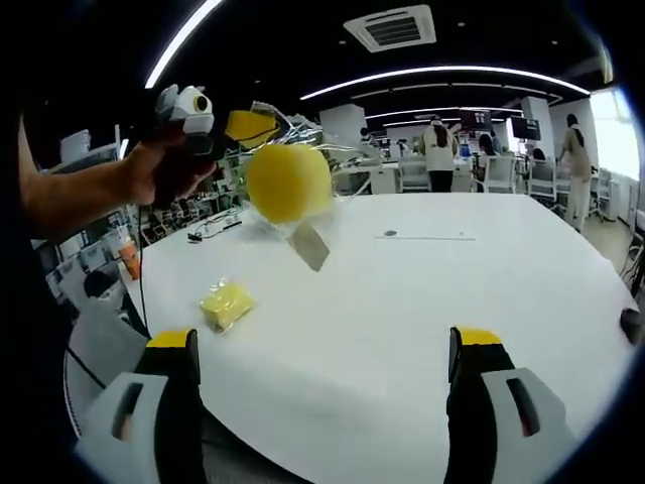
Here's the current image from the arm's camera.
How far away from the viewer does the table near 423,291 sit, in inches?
Approx. 13 inches
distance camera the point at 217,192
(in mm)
Approx. 5244 millimeters
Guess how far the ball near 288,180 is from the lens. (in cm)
Approx. 17 centimeters
